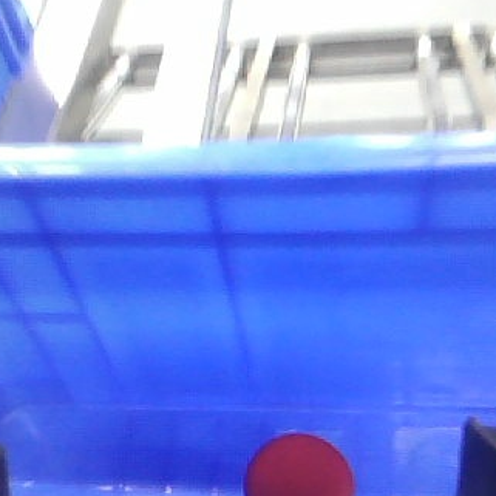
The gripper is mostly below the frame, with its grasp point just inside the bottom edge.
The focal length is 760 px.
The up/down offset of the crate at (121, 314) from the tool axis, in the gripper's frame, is 46 mm down.
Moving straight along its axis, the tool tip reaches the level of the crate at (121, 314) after 183 mm.
